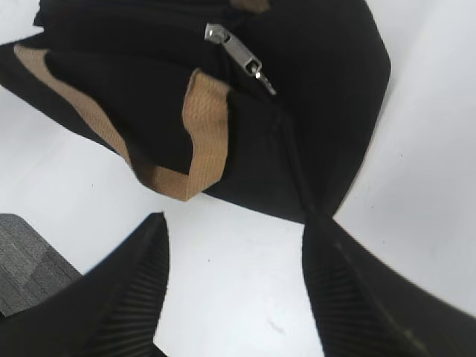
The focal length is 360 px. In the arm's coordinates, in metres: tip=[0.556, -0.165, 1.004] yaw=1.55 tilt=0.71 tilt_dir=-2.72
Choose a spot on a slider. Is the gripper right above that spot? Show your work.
Slider: at (229, 46)
Going straight down, the gripper lands at: (318, 241)
Gap right in the image ≈ -0.018 m
Gap up in the image ≈ 0.100 m
Image right, in the arm's axes = (cos(yaw), sin(yaw)) = (cos(1.55), sin(1.55)) = (0.021, 1.000)
Image up, in the arm's axes = (-sin(yaw), cos(yaw)) = (-1.000, 0.021)
Move = gap right × image right + gap up × image up = -0.018 × (0.021, 1.000) + 0.100 × (-1.000, 0.021) = (-0.100, -0.016) m
Target = tip + move = (0.556, -0.165) + (-0.100, -0.016) = (0.456, -0.181) m
Distance to move = √((-0.100)² + (-0.016)²) = 0.101 m
Lined up (within 0.02 m)? 0.101 ≥ 0.02, so no
